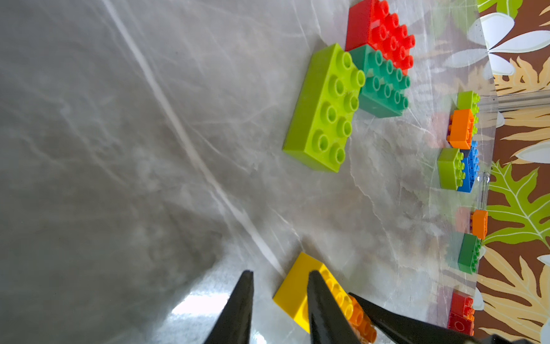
Prompt: depth from camera for pixel (531, 139)
Response: approximately 22.9 inches

Prompt: In terms of distance from the camera, does pixel (381, 62) exceed pixel (53, 147)?
Response: yes

Prompt: How far is pixel (381, 62) from pixel (246, 338)?
Response: approximately 6.5 inches

Prompt: Range to pixel (167, 83)?
Response: approximately 3.4 inches

Prompt: Along the viewing direction, how far away is pixel (246, 338)?
Response: approximately 3.2 inches

Prompt: I want to know how far pixel (224, 77) is from the camera.
Response: approximately 3.9 inches

Prompt: Give me the depth of pixel (208, 322).
Response: approximately 4.2 inches

